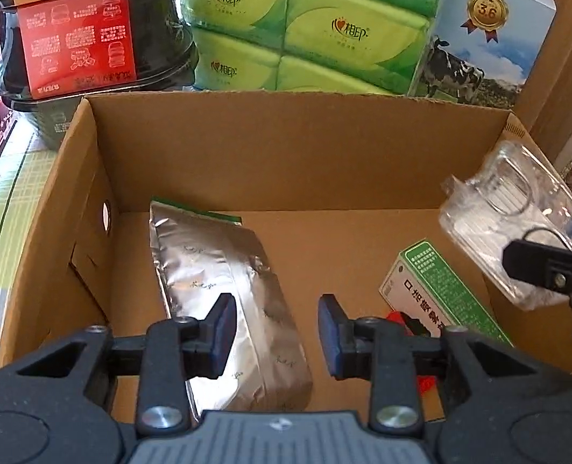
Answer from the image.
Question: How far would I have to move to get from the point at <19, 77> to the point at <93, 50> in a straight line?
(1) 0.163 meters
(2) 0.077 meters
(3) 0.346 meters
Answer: (2)

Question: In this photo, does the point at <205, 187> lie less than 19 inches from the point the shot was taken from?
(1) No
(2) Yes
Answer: (2)

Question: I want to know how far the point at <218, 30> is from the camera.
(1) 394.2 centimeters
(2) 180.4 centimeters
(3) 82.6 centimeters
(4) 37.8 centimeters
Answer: (4)

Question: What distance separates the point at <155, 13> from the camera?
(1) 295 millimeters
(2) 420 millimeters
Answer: (1)

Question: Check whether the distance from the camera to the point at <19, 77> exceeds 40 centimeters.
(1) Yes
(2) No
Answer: (2)

